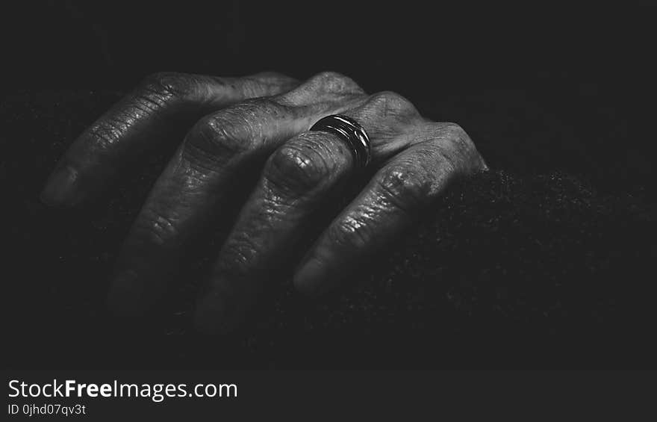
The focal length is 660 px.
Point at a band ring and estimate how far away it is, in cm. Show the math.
Location: (348, 135)
Edge pixels: (325, 116), (370, 154)
Size in pixels = √((370 - 325)² + (154 - 116)²) = 59 px
True size ≈ 1.9 cm
Distance = focal length × true size / size in pixels = 660 × 1.9 / 59 = 21.3 cm
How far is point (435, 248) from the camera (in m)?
0.184
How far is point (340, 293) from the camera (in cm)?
18.7
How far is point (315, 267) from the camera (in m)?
0.184
